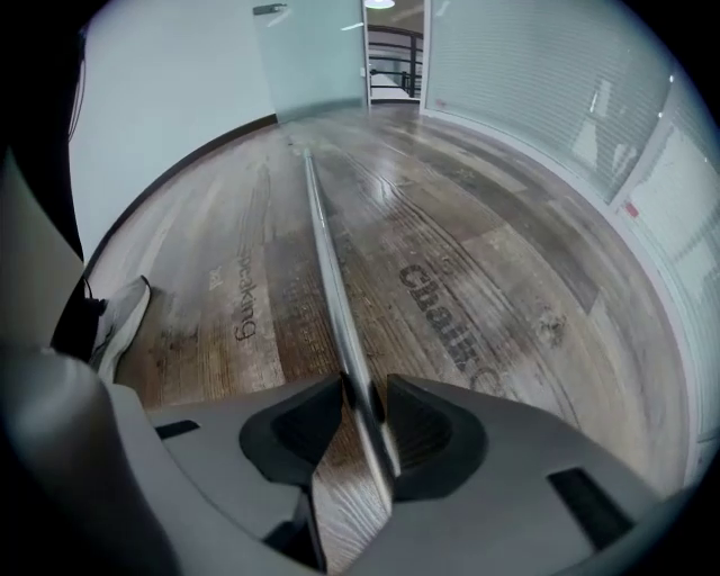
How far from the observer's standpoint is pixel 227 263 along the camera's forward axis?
0.564ft

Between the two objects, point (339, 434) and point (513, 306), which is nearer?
point (339, 434)

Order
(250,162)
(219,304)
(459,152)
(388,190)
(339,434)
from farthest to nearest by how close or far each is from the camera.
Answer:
(250,162)
(459,152)
(388,190)
(219,304)
(339,434)

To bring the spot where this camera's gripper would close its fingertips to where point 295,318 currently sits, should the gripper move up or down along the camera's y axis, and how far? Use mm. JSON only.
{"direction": "up", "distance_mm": 31}

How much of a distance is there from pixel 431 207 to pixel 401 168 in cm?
13.0

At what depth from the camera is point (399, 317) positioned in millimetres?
126

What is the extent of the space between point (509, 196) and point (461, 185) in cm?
8.6

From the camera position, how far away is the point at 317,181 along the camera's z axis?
0.811ft

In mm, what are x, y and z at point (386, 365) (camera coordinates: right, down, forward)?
(15, 50, 110)

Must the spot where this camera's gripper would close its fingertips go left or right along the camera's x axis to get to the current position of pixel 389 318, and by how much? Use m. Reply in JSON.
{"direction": "right", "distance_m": 0.026}

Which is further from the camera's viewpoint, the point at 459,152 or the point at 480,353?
the point at 459,152

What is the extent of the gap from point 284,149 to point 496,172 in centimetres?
57.6

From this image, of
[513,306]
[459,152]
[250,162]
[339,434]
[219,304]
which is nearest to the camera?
[339,434]

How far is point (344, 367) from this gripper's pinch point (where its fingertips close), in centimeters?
1.7

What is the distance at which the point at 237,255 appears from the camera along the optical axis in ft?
0.578

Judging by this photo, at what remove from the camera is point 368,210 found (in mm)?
194

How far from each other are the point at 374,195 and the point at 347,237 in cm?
9.0

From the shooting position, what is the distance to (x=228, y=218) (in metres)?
0.225

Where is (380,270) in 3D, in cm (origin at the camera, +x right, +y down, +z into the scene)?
(1.4, -1.9, 14.9)

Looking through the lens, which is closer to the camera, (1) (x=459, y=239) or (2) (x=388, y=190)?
(1) (x=459, y=239)

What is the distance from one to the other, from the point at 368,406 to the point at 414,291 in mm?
92

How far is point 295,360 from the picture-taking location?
116mm

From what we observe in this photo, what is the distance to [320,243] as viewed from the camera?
0.559ft

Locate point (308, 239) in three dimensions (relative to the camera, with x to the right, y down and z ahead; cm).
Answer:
(-6.2, -5.8, 17.7)

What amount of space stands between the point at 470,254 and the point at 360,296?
117mm

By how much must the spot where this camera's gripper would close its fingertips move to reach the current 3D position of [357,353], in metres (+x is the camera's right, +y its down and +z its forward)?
(0.002, -0.010, 0.007)

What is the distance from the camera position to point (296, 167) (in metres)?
0.299
